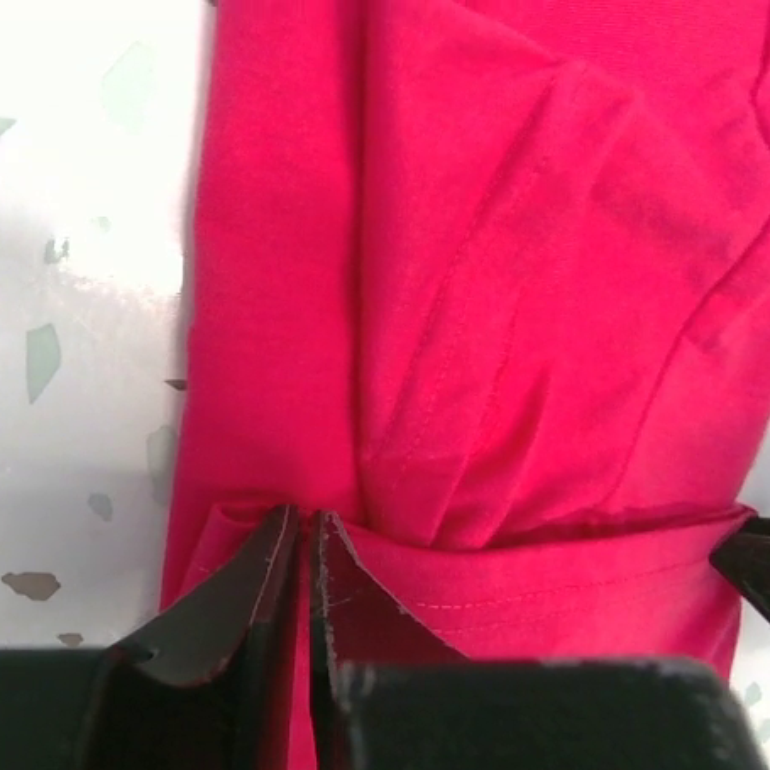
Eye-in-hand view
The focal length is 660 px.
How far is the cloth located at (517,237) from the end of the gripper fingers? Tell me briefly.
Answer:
Something like 8.2 cm.
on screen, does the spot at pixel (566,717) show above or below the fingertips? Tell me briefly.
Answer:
In the photo, the spot at pixel (566,717) is below the fingertips.
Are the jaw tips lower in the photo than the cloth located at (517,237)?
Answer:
Yes.
